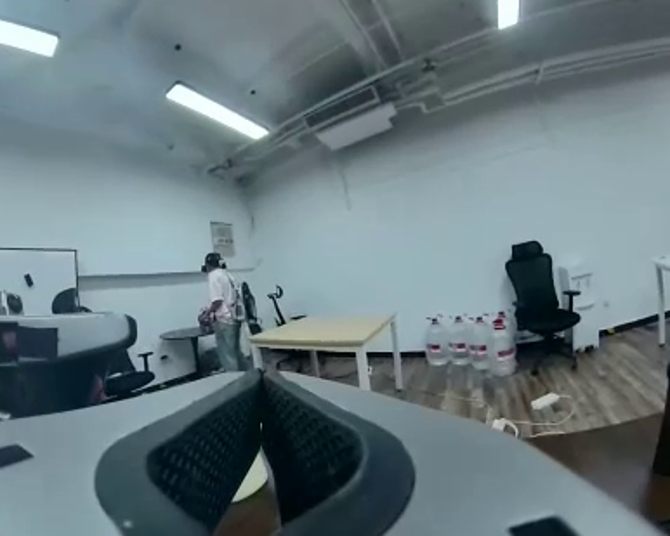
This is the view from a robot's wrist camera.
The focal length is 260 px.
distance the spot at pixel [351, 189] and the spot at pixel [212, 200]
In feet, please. 6.9 feet
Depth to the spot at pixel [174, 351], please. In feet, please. 9.4 feet
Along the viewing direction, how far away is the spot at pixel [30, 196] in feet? 4.5 feet
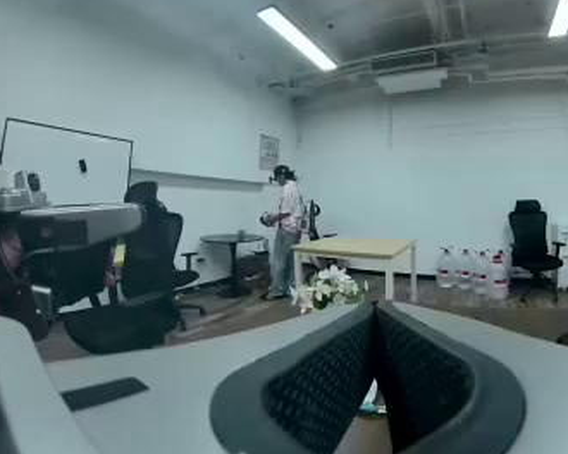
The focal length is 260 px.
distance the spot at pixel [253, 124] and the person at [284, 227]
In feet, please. 6.1 feet
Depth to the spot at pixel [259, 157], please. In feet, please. 13.5 feet
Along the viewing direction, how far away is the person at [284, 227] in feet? 10.2 feet
